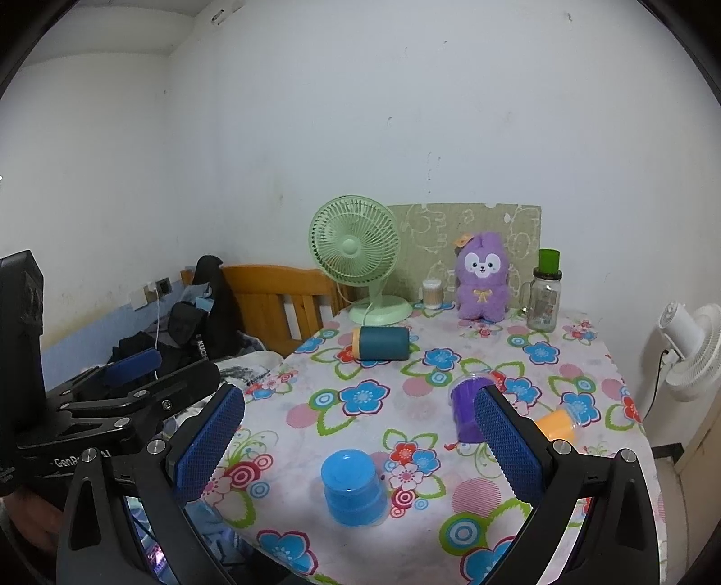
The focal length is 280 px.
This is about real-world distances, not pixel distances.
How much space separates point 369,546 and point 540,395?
1.138ft

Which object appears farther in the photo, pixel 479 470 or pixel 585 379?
pixel 585 379

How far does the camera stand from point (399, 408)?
1.362 ft

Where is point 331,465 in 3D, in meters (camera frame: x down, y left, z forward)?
(0.155, 0.027, 0.239)

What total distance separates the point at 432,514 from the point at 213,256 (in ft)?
3.79

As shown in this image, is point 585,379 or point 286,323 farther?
point 286,323

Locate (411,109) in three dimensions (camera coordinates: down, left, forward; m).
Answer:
(-0.536, -0.143, 0.598)

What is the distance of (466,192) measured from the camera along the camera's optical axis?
642 millimetres

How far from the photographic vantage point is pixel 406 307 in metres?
0.75

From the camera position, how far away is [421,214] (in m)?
0.72

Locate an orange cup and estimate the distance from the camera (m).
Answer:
(557, 425), 0.241 m

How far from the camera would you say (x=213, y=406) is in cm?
8.9

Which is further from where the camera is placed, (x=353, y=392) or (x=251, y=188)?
(x=251, y=188)

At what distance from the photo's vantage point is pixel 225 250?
108.1 centimetres

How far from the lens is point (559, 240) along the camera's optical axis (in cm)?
57.4

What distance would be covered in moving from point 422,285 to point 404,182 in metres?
0.29

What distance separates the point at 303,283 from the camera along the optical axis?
92.3 centimetres

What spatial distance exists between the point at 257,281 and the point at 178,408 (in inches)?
38.13
